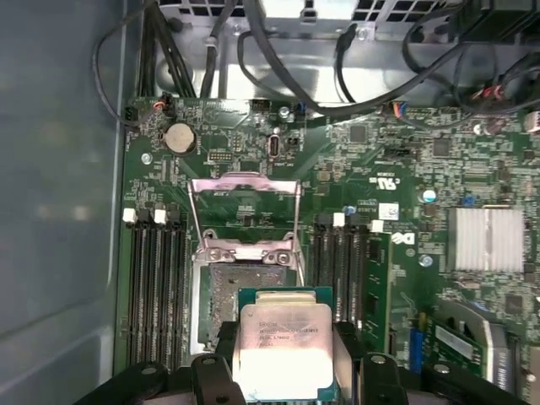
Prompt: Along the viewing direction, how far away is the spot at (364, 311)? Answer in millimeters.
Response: 218 millimeters

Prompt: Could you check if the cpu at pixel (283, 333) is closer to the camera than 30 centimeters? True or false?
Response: True

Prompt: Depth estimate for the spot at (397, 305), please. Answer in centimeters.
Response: 22.7 centimeters

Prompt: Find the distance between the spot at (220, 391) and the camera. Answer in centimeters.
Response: 9.2 centimeters

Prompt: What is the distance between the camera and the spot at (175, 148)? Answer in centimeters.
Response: 22.7 centimeters

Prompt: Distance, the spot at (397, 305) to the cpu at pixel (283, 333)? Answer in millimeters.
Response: 109 millimeters

